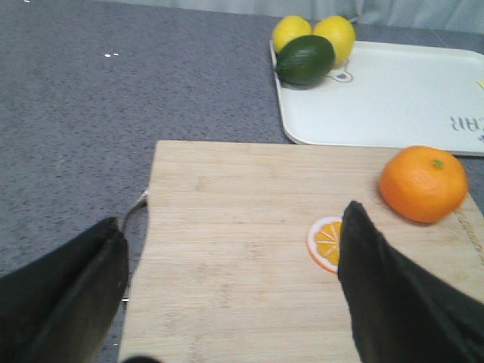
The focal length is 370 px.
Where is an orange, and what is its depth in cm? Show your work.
Position in the image: (423, 184)
Edges: (396, 212), (452, 156)
Size in the image = sqrt((452 - 396)^2 + (212 - 156)^2) = 79 px
True size ≈ 7.2 cm
Distance = focal length * true size / size in the image = 370 * 7.2 / 79 = 33.7 cm
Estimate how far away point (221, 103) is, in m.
0.481
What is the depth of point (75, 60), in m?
0.513
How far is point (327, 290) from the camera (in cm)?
29.7
